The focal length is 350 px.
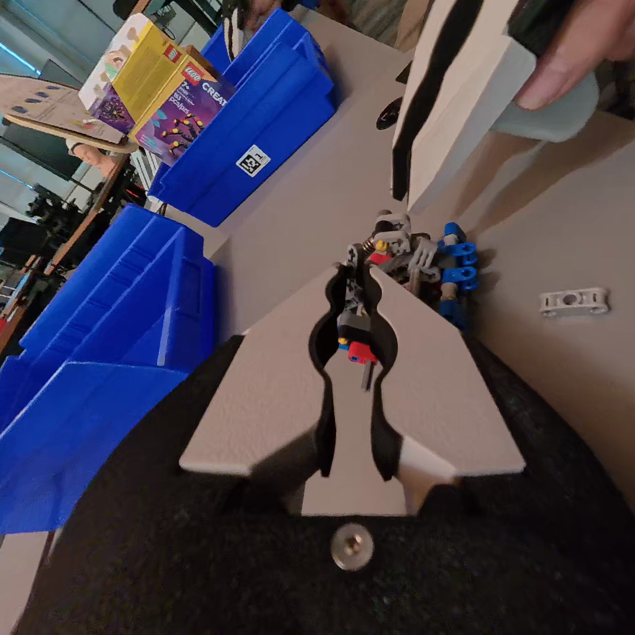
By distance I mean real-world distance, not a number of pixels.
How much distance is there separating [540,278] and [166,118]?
513mm

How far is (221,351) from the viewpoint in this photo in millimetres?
95

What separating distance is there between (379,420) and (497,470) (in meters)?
0.024

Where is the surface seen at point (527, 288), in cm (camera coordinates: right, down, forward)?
(9.5, -1.3, 14.7)

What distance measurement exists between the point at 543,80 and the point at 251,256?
0.992 feet

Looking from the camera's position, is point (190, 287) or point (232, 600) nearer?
point (232, 600)

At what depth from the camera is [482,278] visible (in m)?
0.165

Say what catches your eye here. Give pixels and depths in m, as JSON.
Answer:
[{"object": "loose grey beam", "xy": [574, 300], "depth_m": 0.129}, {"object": "grey table", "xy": [614, 206], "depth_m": 0.133}]

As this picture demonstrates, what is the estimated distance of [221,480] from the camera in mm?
66

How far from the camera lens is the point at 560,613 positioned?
42 millimetres

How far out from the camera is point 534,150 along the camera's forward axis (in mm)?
174

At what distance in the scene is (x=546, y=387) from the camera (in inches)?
4.95

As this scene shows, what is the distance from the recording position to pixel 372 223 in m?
0.248

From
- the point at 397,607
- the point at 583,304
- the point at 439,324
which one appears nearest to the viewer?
the point at 397,607

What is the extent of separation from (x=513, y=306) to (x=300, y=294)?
9.9 centimetres

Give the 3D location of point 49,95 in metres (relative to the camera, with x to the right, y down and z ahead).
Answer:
(-0.633, -0.537, 0.897)

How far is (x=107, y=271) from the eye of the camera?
1.383ft

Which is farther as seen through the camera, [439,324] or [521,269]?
[521,269]
